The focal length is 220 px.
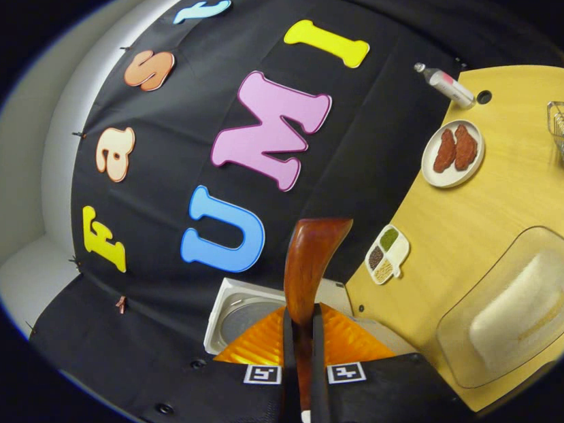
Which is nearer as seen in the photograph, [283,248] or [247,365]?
[247,365]

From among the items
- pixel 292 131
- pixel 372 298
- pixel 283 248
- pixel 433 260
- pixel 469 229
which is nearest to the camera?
pixel 469 229

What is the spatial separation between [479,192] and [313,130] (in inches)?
19.62

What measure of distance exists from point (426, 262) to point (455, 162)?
28.3cm

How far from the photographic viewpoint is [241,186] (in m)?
0.699

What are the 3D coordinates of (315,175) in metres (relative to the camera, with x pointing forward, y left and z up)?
(0.670, -0.104, 0.127)

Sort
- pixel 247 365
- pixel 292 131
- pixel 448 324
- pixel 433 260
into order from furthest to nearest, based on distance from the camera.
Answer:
1. pixel 292 131
2. pixel 433 260
3. pixel 448 324
4. pixel 247 365

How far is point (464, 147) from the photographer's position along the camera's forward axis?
35.6cm

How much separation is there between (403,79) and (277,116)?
18.63 inches

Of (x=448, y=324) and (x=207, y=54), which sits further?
(x=207, y=54)

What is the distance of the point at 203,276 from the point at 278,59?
922 mm

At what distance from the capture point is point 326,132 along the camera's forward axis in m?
0.622

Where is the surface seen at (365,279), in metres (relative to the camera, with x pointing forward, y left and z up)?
(0.625, -0.262, -0.249)

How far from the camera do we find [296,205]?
70.4 cm

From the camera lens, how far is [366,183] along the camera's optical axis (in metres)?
0.660

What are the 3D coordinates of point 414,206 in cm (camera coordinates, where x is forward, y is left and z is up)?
(52.9, -37.0, 1.5)

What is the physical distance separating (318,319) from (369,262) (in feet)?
1.954

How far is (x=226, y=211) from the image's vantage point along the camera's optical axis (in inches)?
28.57

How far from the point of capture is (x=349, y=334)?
91 millimetres

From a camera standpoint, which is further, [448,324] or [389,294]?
[389,294]

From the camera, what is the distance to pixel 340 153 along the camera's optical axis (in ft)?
2.096

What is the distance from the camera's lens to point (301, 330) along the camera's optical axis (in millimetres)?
109

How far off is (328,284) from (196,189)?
59.3cm
